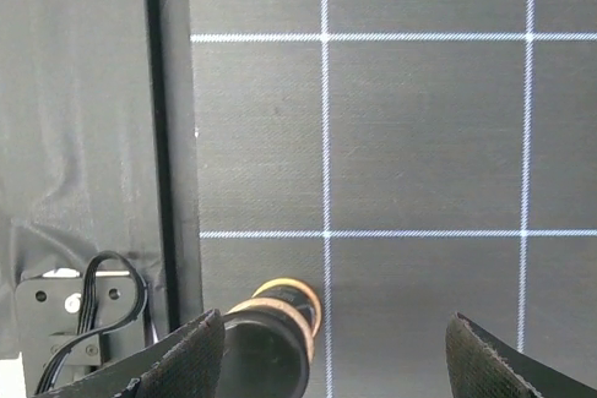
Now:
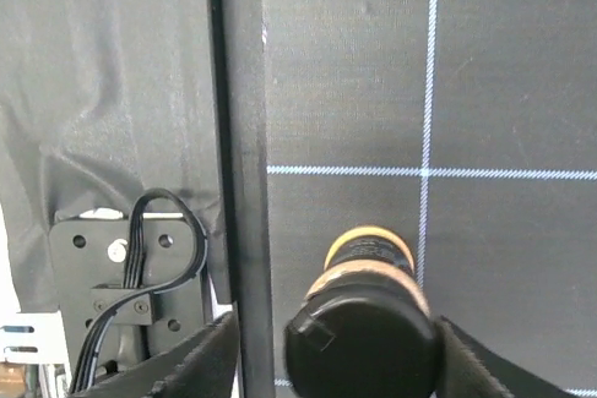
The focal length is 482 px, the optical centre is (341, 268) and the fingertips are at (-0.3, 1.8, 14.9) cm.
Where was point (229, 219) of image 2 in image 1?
[170, 276]
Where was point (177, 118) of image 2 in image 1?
[126, 195]
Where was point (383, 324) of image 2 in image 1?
[264, 339]
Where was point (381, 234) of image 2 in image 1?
[292, 284]
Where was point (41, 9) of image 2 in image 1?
[18, 114]
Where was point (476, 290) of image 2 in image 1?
[374, 329]
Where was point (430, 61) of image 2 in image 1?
[326, 149]
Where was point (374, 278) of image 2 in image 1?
[264, 308]
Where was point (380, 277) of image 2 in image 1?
[270, 308]
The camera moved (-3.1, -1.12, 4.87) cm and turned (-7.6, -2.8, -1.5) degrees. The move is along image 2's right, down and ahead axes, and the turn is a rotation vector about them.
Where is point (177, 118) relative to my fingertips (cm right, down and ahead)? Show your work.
In image 1: (126, 195)
Lens distortion: small
Without the rotation = (126, 195) rotated by (7.6, 2.8, 1.5) degrees = (151, 125)
Disparity in x = 151 − 177 = -26 px
Pixels from centre = 151 − 341 = -190 px
Depth = (focal length × move right − pixels from centre × move ahead) / disparity = (482 × (-3.1) − (-190) × 4.87) / (-26) = (-1494.2 − (-925.3)) / (-26) = -568.9 / (-26) = 21.9 cm
Right of the camera ≈ -7.6 cm
Down from the camera ≈ -7.0 cm
Offset = (right, down, depth) − fingertips = (-7.6, -7.0, 21.9) − (-0.3, 1.8, 14.9) = (-7.3, -8.8, 7.0) cm
Would closing now pinch that exact spot? no
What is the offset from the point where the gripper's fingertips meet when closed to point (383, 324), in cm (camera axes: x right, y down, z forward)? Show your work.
In image 1: (264, 339)
Lens distortion: small
Without the rotation = (264, 339) rotated by (7.6, 2.8, 1.5) degrees = (288, 273)
Disparity in x = 288 − 383 = -95 px
Pixels from centre = 288 − 341 = -53 px
Depth = (focal length × move right − pixels from centre × move ahead) / disparity = (482 × (-3.1) − (-53) × 4.87) / (-95) = (-1494.2 − (-258.11)) / (-95) = -1236.09 / (-95) = 13.0 cm
Right of the camera = (x − centre x) × depth / focal length = (383 − 341) × 13.0 / 482 = 1.1 cm
Down from the camera = (y − centre y) × depth / focal length = (324 − 268) × 13.0 / 482 = 1.5 cm
Offset = (right, down, depth) − fingertips = (1.1, 1.5, 13.0) − (-0.3, 1.8, 14.9) = (1.4, -0.3, -1.9) cm
Would closing now pinch that exact spot? maybe
